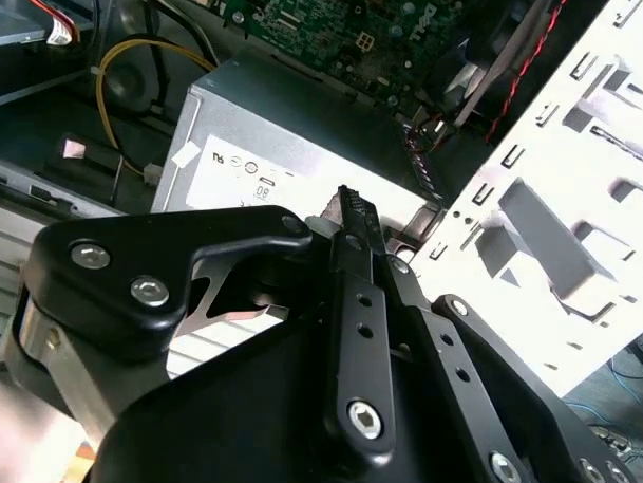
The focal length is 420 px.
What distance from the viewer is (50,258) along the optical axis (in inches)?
2.86

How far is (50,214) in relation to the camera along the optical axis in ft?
0.72

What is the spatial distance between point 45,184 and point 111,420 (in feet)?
0.63

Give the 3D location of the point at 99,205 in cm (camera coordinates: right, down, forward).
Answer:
(-11.7, -1.9, 21.9)

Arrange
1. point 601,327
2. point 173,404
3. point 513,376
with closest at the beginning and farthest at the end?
point 173,404 < point 513,376 < point 601,327

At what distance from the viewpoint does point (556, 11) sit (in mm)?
166

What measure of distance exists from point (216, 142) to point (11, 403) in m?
0.36

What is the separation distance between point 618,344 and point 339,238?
50.9cm

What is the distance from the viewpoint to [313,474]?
62 millimetres

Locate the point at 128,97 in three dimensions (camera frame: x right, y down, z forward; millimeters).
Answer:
(-161, -120, 346)

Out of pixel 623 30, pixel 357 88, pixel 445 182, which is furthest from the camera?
pixel 357 88

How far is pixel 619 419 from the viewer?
5.896 ft

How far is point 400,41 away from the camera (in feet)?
1.01

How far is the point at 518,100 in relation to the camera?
18.6cm

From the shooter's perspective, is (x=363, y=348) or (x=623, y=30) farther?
(x=623, y=30)

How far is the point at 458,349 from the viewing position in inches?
3.71

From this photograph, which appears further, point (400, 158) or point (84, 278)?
point (400, 158)

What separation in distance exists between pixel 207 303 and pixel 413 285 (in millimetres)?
58

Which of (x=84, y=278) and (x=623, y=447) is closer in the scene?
(x=84, y=278)

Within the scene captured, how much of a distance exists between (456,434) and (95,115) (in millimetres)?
350

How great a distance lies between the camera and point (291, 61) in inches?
12.60

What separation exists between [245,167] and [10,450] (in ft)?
1.22

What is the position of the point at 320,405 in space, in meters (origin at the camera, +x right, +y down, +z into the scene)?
(0.000, 0.026, 0.067)
